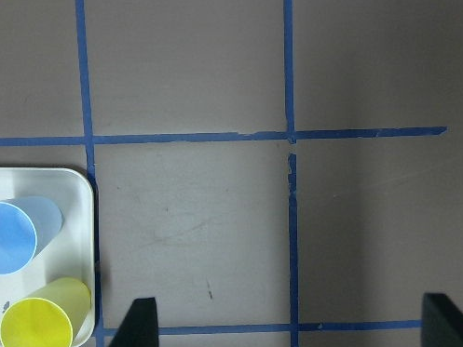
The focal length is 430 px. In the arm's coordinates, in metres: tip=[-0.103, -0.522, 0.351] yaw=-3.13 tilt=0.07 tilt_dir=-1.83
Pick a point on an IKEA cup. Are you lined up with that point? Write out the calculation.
IKEA cup: at (7, 232)
Going straight down, the gripper lands at: (261, 183)
Error right in the picture ≈ -0.287 m
Error up in the picture ≈ -0.046 m
Picture right, in the arm's axes = (cos(yaw), sin(yaw)) = (cos(-3.13), sin(-3.13)) = (-1.000, -0.012)
Picture up, in the arm's axes = (-sin(yaw), cos(yaw)) = (0.012, -1.000)
Move = error right × picture right + error up × picture up = -0.287 × (-1.000, -0.012) + (-0.046) × (0.012, -1.000) = (0.286, 0.049) m
Goal = tip + move = (-0.103, -0.522) + (0.286, 0.049) = (0.183, -0.473) m
Distance to move = √(0.286² + 0.049²) = 0.290 m
Lined up (within 0.02 m)? 0.290 ≥ 0.02, so no
